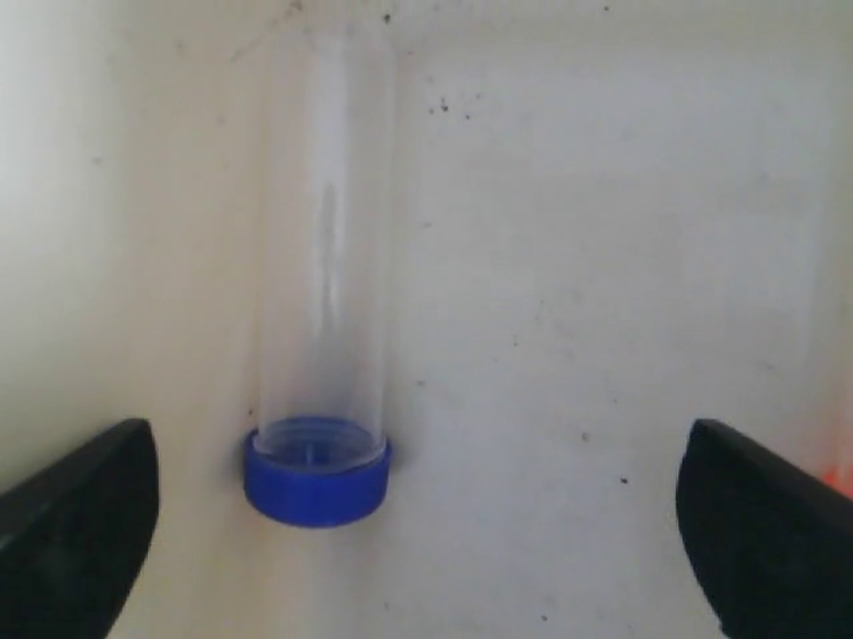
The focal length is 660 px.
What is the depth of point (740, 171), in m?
0.131
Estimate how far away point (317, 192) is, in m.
0.157
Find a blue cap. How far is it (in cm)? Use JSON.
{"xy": [297, 498], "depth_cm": 14.1}
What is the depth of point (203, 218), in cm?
13.8
